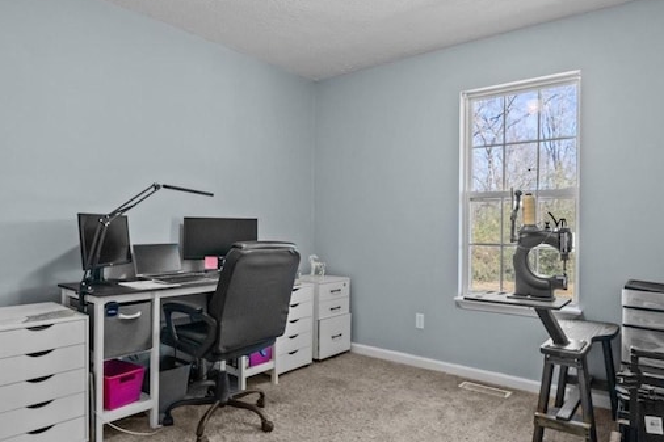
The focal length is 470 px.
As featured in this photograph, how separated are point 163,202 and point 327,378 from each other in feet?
5.76

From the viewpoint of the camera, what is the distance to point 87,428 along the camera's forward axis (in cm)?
243

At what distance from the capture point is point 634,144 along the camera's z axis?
287cm

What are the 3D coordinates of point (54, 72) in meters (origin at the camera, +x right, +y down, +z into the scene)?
(-1.63, -0.87, 2.90)

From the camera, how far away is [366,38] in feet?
11.8

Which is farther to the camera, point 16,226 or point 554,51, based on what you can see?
point 554,51

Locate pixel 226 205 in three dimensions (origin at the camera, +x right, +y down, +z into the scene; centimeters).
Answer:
(-84, -12, 383)

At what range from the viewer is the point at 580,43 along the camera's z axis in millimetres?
3095

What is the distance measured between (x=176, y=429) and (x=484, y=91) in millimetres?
3082

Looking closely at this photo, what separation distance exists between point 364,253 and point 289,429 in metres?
1.86

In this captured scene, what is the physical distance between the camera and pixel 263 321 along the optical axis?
266 cm

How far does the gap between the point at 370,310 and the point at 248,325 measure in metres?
1.75

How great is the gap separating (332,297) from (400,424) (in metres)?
1.47

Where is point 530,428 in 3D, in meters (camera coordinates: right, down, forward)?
(1.14, 1.19, 2.63)

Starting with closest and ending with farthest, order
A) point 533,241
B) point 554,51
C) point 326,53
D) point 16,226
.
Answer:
point 533,241
point 16,226
point 554,51
point 326,53

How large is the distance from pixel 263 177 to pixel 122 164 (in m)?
1.20

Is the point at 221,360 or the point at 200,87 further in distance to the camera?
the point at 200,87

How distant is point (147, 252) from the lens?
3203mm

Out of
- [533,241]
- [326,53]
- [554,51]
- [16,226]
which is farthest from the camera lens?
[326,53]

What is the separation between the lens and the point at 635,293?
250 centimetres

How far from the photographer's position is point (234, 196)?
389 centimetres

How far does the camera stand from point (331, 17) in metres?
3.26

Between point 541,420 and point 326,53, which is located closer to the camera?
point 541,420
